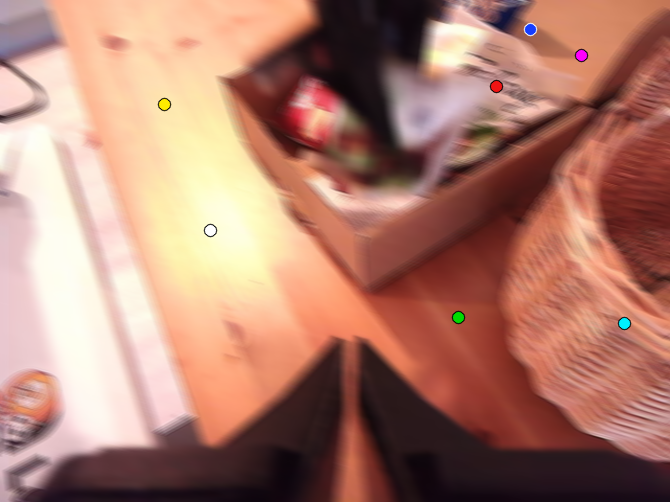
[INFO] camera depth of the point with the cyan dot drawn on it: 0.20 m
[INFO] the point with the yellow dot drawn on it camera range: 0.48 m
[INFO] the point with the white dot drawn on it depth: 0.39 m
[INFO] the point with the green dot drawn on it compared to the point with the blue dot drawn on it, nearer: The point with the green dot drawn on it
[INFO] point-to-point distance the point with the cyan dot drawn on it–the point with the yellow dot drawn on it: 0.45 m
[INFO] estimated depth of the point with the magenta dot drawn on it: 0.37 m
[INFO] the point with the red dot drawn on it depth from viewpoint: 0.37 m
